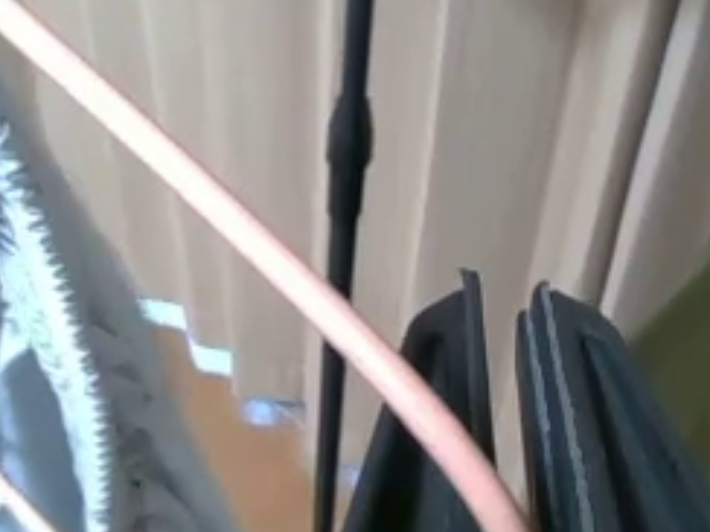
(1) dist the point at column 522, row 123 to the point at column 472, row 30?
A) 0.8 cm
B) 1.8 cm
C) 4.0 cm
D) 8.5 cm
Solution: D
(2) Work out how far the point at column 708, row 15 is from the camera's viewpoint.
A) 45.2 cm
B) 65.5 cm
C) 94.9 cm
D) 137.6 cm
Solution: B
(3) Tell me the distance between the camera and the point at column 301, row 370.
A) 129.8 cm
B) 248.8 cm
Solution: A
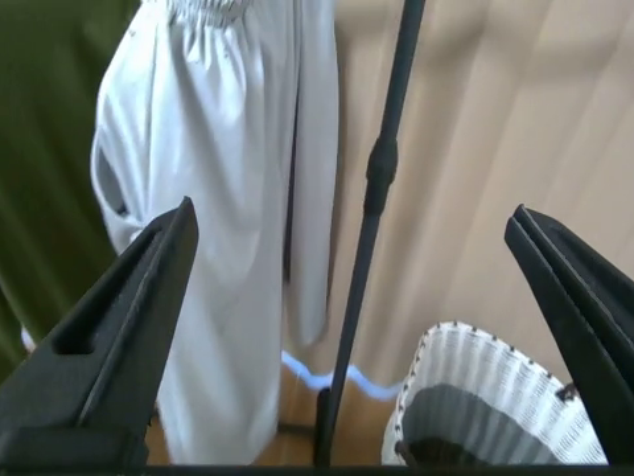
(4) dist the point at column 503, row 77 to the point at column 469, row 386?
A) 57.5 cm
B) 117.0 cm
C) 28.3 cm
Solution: A
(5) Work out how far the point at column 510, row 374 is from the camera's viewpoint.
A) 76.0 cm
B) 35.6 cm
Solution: A
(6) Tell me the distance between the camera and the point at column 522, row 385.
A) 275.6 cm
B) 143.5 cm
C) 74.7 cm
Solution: C
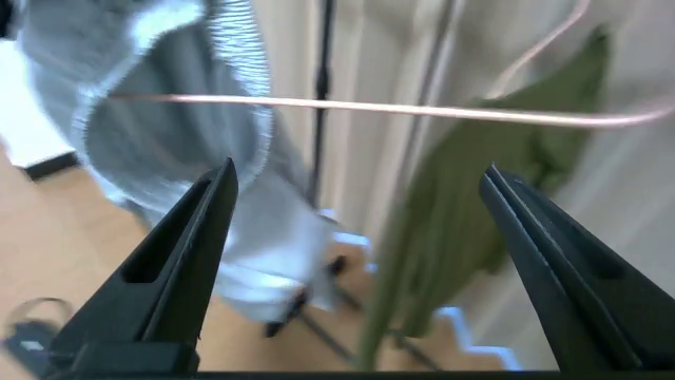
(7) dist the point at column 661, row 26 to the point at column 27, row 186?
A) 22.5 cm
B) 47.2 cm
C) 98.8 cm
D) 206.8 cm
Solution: D
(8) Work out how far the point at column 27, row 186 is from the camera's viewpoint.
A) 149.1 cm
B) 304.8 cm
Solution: A
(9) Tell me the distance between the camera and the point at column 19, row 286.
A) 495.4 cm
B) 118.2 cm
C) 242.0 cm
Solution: B
